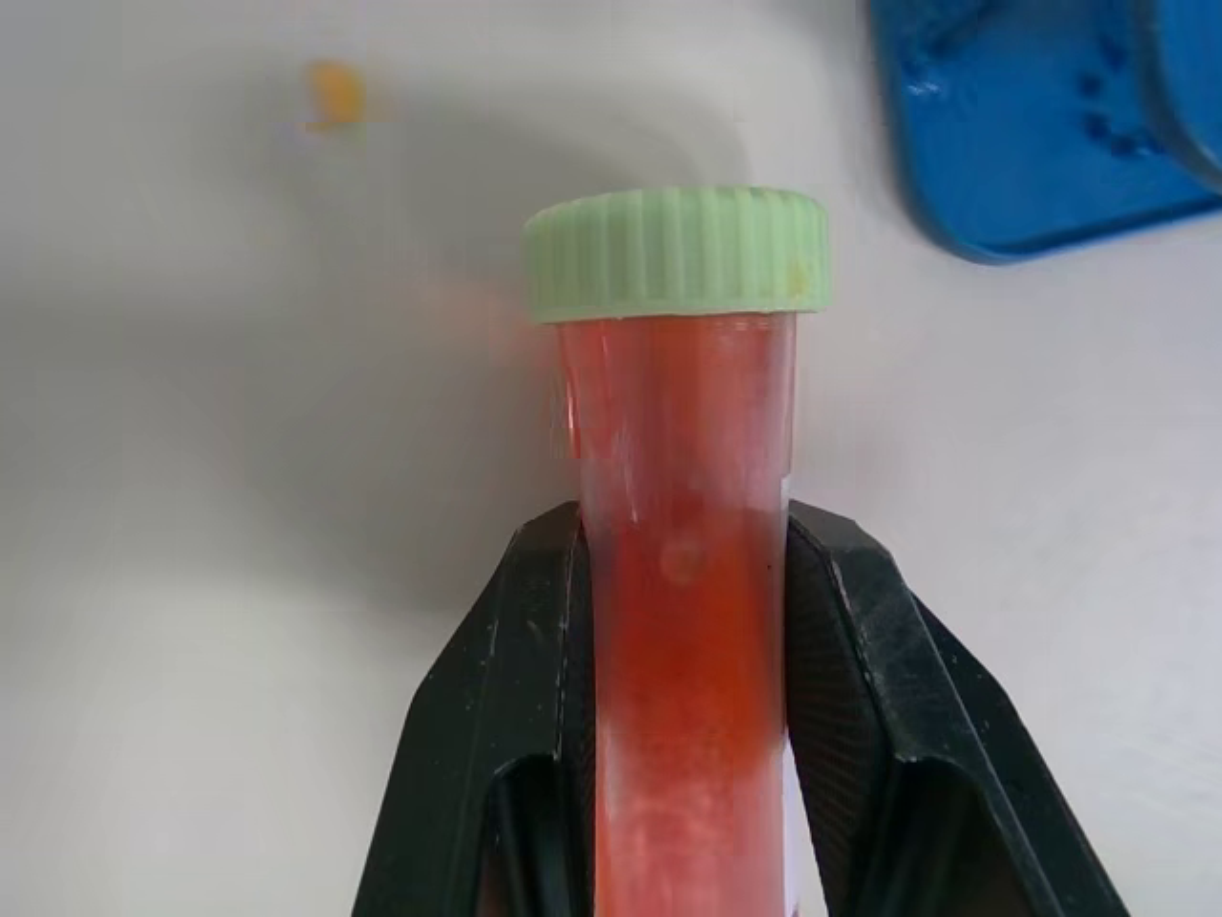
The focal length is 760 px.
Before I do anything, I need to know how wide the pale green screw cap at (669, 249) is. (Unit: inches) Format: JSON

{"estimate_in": 0.5}

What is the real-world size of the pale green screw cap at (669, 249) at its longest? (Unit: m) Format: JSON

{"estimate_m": 0.032}

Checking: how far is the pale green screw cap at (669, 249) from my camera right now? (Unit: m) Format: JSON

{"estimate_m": 0.073}

